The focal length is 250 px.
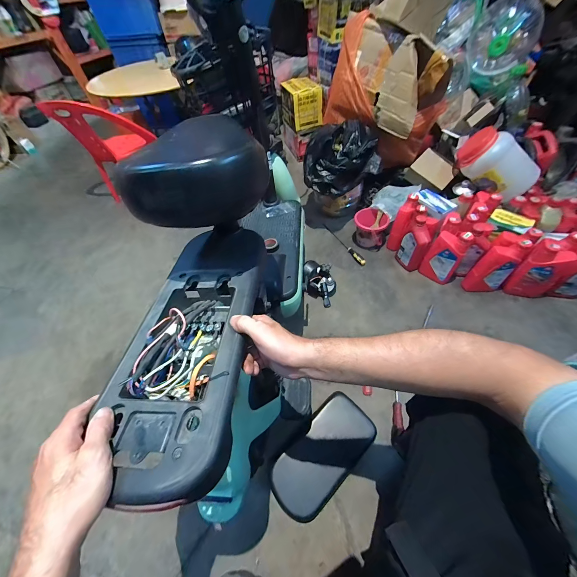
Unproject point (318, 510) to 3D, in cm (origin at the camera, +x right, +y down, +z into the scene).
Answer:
(7.3, 54.5, 60.5)

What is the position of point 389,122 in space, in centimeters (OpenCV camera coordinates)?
(44.5, -73.0, 108.7)

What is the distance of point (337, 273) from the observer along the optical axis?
1.107 metres

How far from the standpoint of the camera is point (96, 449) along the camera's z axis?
23.6cm

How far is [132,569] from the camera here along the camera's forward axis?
1.923 ft

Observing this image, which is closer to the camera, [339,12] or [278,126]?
[339,12]

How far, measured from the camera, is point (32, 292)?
47.94 inches

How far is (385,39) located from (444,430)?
136.5 centimetres

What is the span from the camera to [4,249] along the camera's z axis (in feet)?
4.943

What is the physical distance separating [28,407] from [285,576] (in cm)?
98.4

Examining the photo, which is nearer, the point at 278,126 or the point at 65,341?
the point at 65,341

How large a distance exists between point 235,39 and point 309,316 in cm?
89.5

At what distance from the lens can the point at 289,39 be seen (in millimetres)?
1798

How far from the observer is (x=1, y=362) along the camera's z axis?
980mm

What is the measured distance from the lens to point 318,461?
25.51 inches

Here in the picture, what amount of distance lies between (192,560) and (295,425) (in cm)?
38.3

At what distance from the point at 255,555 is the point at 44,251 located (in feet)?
5.813

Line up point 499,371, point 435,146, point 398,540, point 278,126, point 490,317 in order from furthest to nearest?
point 278,126 > point 435,146 > point 490,317 > point 398,540 > point 499,371

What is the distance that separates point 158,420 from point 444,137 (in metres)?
1.514

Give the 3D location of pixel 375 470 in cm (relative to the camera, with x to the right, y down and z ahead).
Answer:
(23.4, 48.8, 66.1)

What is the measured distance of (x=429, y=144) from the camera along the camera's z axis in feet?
4.084

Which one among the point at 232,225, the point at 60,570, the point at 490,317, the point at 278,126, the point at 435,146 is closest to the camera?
the point at 60,570

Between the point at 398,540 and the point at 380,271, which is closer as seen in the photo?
the point at 398,540
